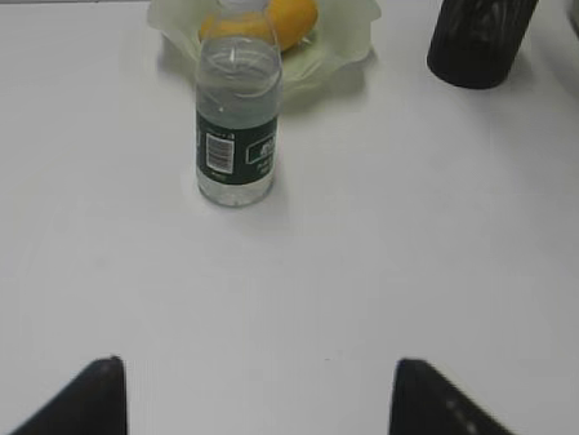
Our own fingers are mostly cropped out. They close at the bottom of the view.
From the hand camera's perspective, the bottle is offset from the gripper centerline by 3.4cm up.
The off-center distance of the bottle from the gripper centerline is 0.6cm to the left.
